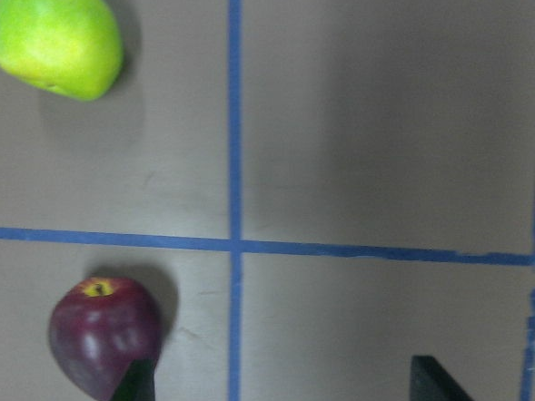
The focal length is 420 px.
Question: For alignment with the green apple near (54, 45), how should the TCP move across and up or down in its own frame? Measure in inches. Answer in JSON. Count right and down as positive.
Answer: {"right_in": -5.0, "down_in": -5.8}

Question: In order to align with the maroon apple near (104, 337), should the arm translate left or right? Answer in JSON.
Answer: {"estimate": "left"}

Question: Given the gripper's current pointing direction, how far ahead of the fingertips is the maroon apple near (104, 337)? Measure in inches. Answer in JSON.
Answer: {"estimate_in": 4.9}

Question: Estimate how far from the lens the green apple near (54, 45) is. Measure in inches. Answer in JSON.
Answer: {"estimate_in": 9.9}

